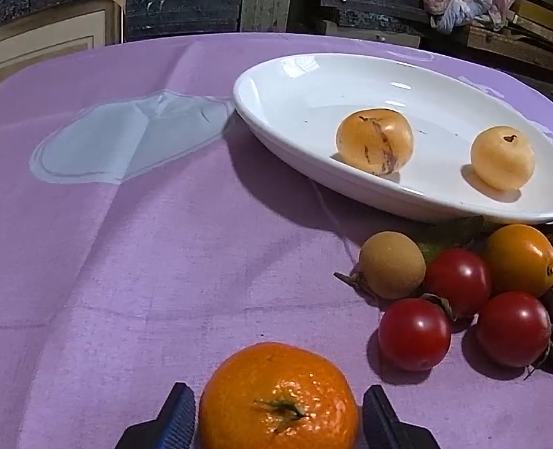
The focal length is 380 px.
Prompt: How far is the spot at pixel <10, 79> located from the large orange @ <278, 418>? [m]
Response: approx. 0.665 meters

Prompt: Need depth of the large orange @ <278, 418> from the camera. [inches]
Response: approx. 3.2 inches

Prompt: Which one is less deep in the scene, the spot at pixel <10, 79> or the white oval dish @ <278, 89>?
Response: the white oval dish @ <278, 89>

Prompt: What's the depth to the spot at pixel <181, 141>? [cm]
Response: approx. 25.9 centimeters

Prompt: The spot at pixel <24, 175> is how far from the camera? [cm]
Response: approx. 23.4 centimeters

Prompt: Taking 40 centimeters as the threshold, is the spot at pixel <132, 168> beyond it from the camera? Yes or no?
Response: no

